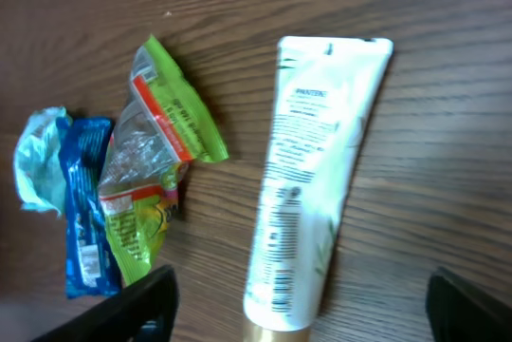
The printed barcode seen at (283, 278), compared to the blue packet seen at (91, 266), appears on the right side in the image.
toward the blue packet seen at (91, 266), the camera-relative depth direction for the tube seen at (332, 67): farther
Pushing the printed barcode seen at (283, 278) to the blue packet seen at (91, 266) moves it, in depth from the camera, farther
The blue packet seen at (91, 266) sits, compared with the tube seen at (332, 67), to the left in the photo.
